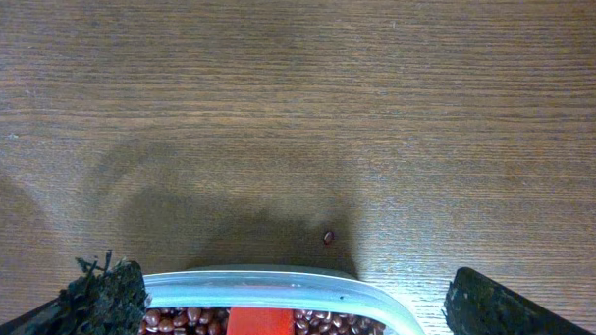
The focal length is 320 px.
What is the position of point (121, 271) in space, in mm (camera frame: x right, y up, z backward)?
(-47, -28, -85)

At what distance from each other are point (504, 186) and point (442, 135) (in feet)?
0.167

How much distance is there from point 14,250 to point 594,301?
1.232ft

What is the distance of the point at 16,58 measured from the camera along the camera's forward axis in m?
0.199

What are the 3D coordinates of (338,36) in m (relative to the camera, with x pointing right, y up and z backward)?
(0.025, 0.080, -0.193)

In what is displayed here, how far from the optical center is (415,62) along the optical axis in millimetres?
193

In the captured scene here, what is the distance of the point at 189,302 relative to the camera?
0.433ft

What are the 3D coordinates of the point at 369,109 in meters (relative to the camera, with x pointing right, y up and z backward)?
(0.044, 0.036, -0.195)

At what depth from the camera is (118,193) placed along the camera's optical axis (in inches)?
8.01

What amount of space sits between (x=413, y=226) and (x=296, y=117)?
10.1 cm

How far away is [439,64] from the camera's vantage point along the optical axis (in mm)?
192

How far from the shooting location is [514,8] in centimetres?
18.9

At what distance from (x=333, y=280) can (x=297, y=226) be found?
0.222ft

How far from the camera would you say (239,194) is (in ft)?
0.661

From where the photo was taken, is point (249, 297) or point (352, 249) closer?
point (249, 297)

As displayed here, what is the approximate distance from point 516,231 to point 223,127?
0.643 ft

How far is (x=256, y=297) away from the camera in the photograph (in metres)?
0.131

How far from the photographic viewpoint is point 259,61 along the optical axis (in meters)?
0.195

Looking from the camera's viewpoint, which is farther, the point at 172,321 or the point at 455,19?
the point at 455,19

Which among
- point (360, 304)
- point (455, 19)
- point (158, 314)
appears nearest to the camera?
point (360, 304)

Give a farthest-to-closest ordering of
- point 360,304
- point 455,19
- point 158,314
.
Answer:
point 455,19 → point 158,314 → point 360,304

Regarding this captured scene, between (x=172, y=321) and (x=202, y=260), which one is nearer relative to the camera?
(x=172, y=321)

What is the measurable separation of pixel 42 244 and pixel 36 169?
49 millimetres
